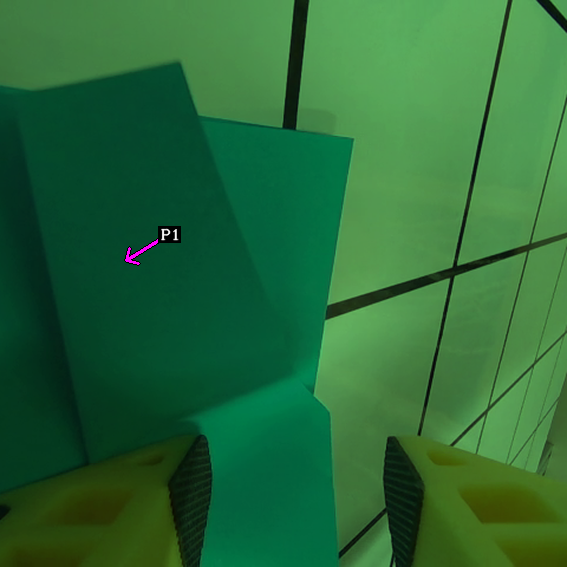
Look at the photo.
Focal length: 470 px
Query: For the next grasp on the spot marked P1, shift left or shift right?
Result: Left
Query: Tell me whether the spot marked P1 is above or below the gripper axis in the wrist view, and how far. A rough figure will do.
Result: 4 cm up
